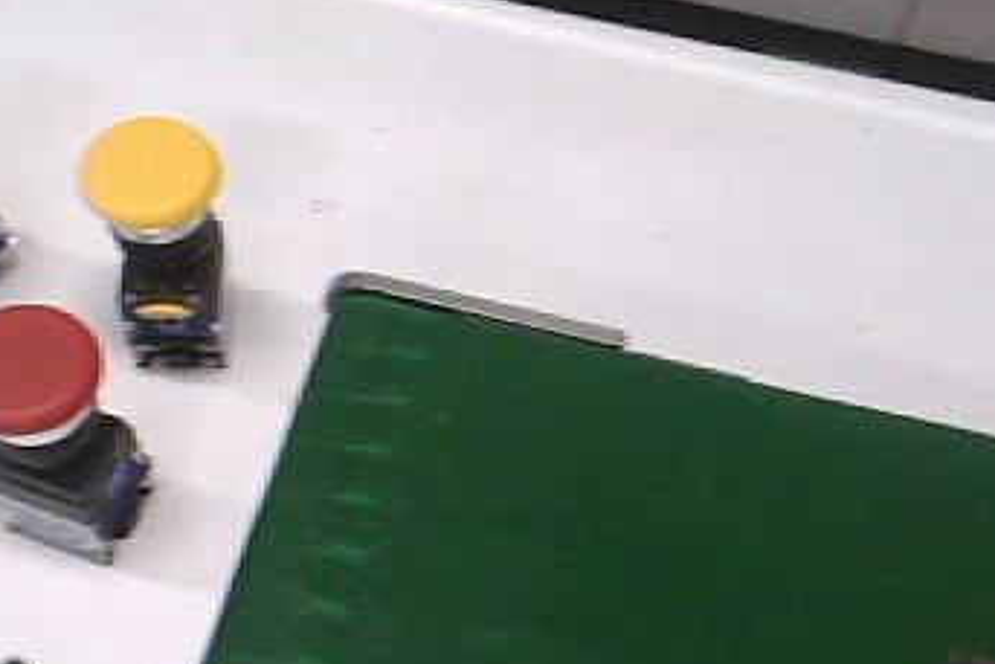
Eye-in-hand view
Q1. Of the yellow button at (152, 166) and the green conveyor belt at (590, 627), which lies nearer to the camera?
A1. the green conveyor belt

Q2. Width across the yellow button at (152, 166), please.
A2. about 3.7 cm

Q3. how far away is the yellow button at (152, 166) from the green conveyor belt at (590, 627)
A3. about 17.2 cm

